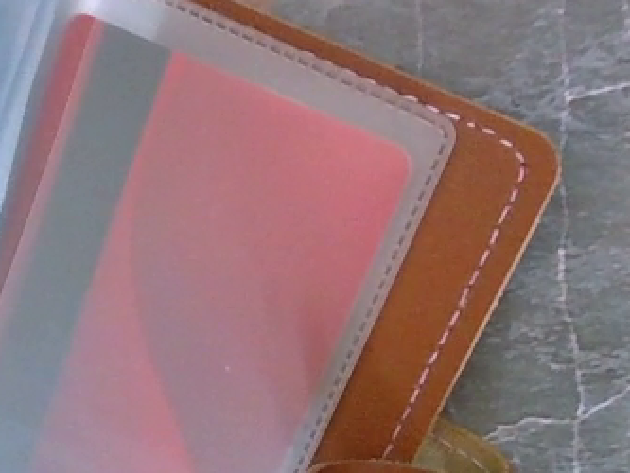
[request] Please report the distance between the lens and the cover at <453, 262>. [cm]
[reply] Close to 9.5 centimetres.
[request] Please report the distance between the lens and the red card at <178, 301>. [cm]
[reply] Close to 10.5 centimetres.
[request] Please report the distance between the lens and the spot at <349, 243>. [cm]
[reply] Close to 9.8 centimetres.
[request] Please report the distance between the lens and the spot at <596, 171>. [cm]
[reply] Close to 9.9 centimetres.
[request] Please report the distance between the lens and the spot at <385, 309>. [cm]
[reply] Close to 9.7 centimetres.
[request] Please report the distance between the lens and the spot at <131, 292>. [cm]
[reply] Close to 10.6 centimetres.
